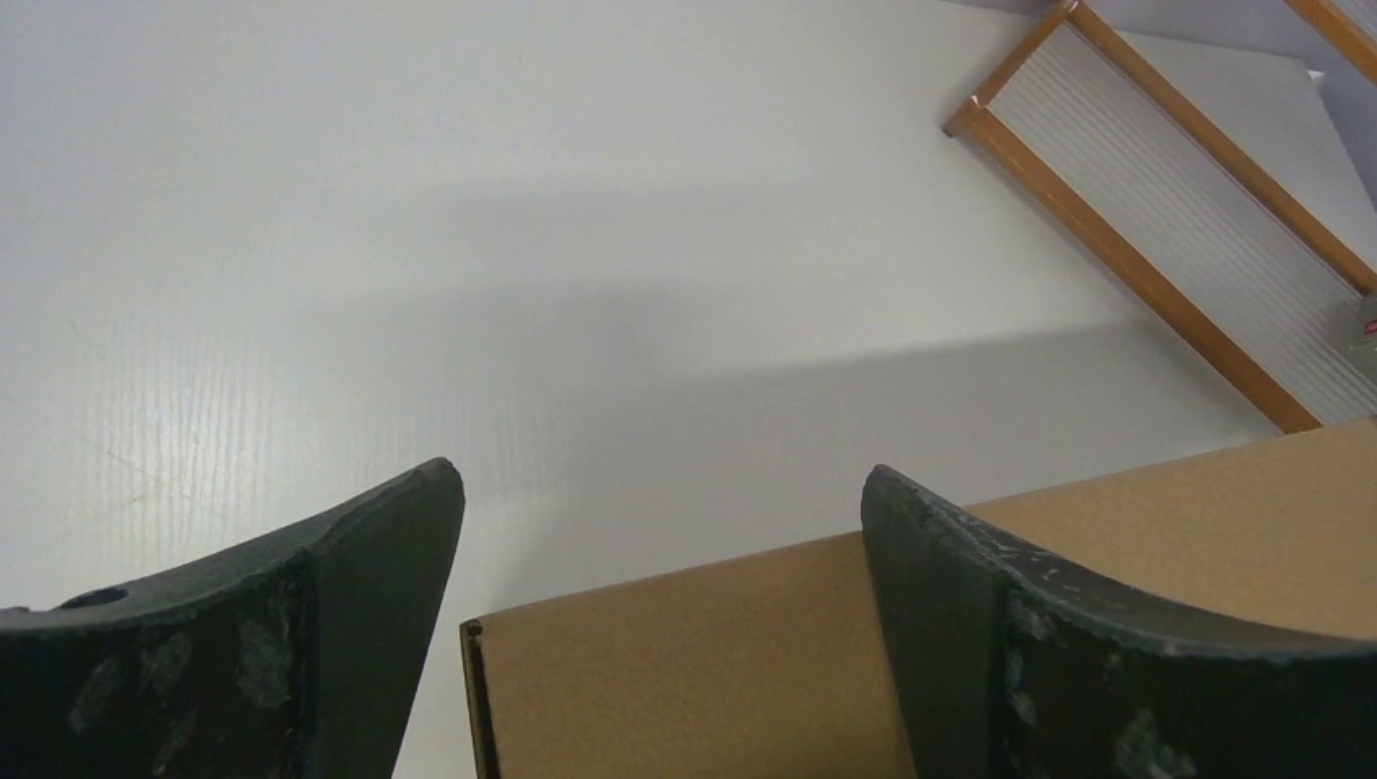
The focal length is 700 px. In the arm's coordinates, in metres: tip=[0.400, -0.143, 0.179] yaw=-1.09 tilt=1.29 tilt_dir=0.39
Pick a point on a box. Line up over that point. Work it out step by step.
Box: at (700, 672)
Spot straight below the gripper: (557, 573)
Error right in the picture ≈ 0.004 m
Error up in the picture ≈ -0.039 m
Picture right, in the arm's axes = (cos(yaw), sin(yaw)) = (cos(-1.09), sin(-1.09)) = (0.462, -0.887)
Picture up, in the arm's axes = (-sin(yaw), cos(yaw)) = (0.887, 0.462)
Move = error right * picture right + error up * picture up = 0.004 * (0.462, -0.887) + (-0.039) * (0.887, 0.462) = (-0.033, -0.022) m
Goal = tip + move = (0.400, -0.143) + (-0.033, -0.022) = (0.367, -0.165) m
Distance to move = sqrt((-0.033)^2 + (-0.022)^2) = 0.040 m
Lined up before the move (within 0.02 m)? 0.040 >= 0.02, so no
